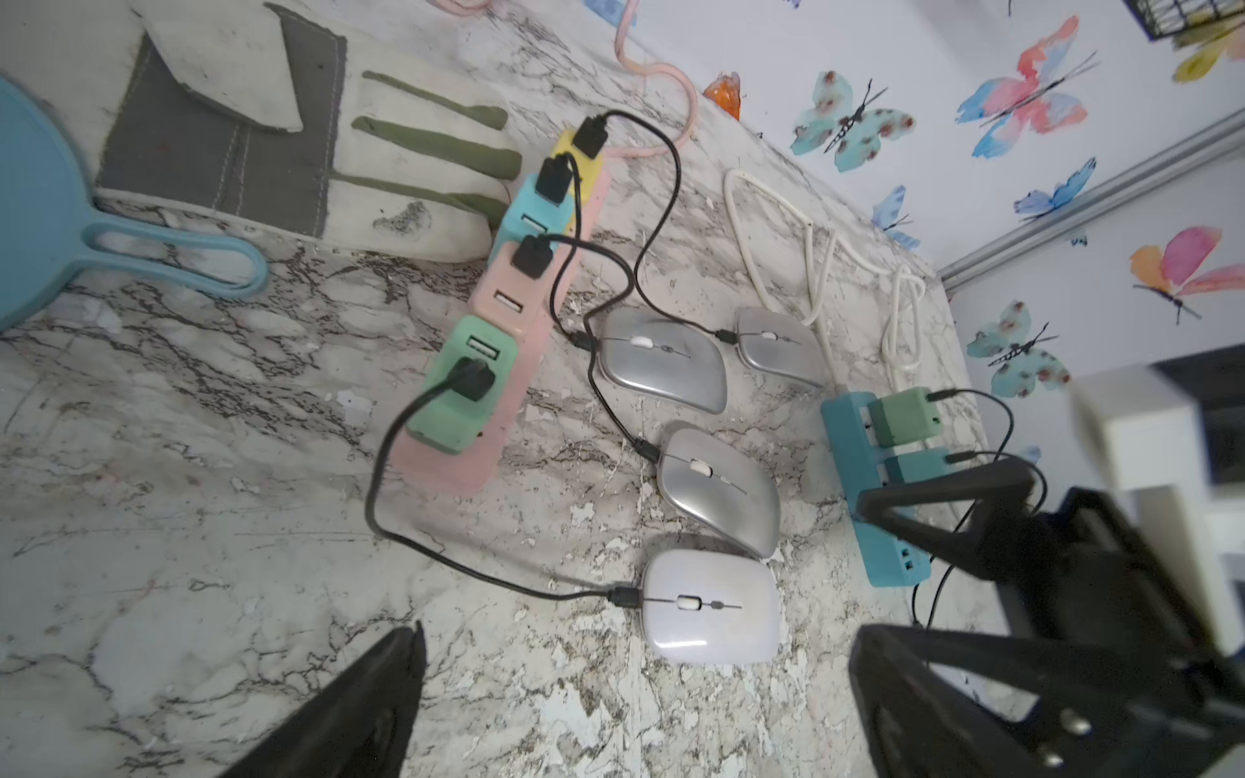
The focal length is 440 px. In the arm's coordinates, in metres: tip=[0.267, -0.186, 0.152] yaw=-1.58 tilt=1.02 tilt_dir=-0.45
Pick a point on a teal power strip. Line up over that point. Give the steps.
Teal power strip: pixel (889, 559)
Going straight down, the gripper lands at: (454, 620)
Error right in the image: about 0.340 m
Error up in the image: about 0.037 m
Image right, in the arm's axes = (cos(yaw), sin(yaw)) = (cos(-1.58), sin(-1.58)) = (-0.009, -1.000)
Image up, in the arm's axes = (-sin(yaw), cos(yaw)) = (1.000, -0.009)
Move = error right * image right + error up * image up = 0.340 * (-0.009, -1.000) + 0.037 * (1.000, -0.009) = (0.034, -0.340) m
Goal = tip + move = (0.267, -0.186) + (0.034, -0.340) = (0.301, -0.526) m
Length of the move = sqrt(0.034^2 + (-0.340)^2) = 0.342 m
Already lined up (within 0.02 m)? 0.342 >= 0.02, so no
